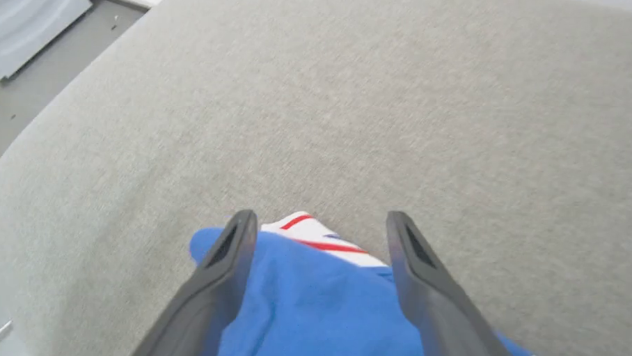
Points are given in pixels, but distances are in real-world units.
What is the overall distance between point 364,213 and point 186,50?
0.270 meters

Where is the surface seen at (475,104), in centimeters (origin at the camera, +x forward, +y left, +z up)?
(22.6, -10.6, 4.9)

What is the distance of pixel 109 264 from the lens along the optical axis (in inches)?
9.93

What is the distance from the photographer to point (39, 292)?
26.6cm

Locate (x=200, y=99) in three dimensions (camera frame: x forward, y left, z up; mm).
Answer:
(301, 101, 69)

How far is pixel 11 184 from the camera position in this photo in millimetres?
347

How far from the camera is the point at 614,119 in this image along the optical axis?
0.655 feet

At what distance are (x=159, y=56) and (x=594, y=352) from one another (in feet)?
1.381

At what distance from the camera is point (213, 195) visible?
0.796 ft

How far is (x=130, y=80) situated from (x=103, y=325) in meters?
0.242

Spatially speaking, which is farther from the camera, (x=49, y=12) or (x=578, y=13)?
(x=49, y=12)

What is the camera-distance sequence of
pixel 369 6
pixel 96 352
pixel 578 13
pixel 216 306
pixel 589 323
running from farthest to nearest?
pixel 369 6
pixel 578 13
pixel 96 352
pixel 589 323
pixel 216 306

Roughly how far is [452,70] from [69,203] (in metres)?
0.331

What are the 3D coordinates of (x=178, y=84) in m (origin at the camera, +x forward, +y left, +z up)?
(0.324, 0.130, 0.088)

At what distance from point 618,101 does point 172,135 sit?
32.1cm

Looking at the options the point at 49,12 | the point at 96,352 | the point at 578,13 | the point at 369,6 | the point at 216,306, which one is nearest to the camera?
the point at 216,306

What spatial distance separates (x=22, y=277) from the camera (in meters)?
0.279

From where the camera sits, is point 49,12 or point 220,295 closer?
point 220,295

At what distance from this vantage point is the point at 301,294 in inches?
6.68

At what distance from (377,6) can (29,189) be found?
1.232 ft

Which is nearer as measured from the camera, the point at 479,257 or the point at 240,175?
the point at 479,257

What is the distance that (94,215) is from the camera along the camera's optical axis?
277 millimetres

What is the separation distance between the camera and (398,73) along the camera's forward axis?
258 millimetres
